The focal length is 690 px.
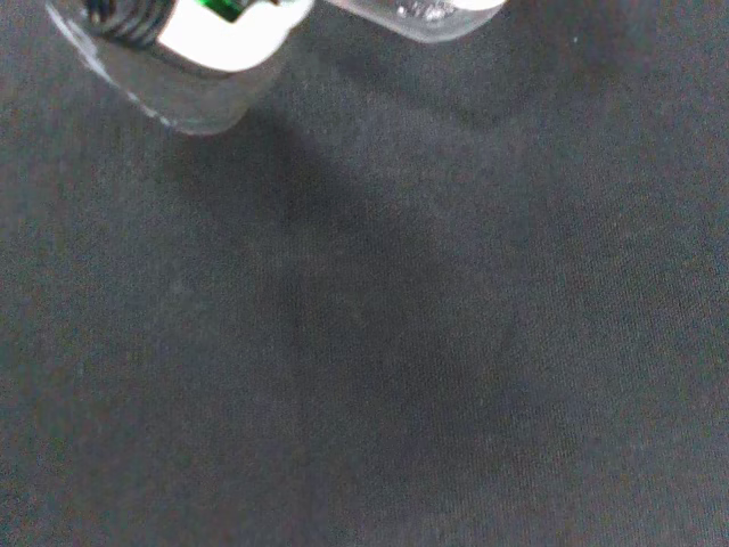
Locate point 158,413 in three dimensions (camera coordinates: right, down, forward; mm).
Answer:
(-38, 25, 128)

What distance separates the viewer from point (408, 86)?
0.509ft

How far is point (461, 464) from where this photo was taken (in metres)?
0.14

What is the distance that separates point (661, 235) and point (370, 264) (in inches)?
2.61

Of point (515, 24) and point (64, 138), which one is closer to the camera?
point (64, 138)

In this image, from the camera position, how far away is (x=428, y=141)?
15.2 centimetres

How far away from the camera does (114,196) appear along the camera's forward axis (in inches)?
5.39

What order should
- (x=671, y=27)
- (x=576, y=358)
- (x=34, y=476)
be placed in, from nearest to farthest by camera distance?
(x=34, y=476)
(x=576, y=358)
(x=671, y=27)

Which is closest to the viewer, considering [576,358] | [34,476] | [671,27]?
[34,476]

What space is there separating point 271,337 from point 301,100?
0.05 m

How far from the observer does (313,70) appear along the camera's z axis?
0.498 ft

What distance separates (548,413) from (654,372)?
0.03 meters

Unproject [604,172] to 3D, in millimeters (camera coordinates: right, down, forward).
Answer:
(53, -23, 158)

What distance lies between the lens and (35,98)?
14.0cm

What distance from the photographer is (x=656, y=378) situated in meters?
0.15

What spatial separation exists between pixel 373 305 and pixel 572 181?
2.14 inches

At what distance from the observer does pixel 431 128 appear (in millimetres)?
153

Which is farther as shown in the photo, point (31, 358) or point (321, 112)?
point (321, 112)

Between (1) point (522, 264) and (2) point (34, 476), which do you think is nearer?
(2) point (34, 476)

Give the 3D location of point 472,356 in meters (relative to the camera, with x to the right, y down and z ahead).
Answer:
(0.021, 0.017, 0.141)

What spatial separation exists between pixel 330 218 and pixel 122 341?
1.85 inches

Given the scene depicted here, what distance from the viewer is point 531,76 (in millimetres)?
161
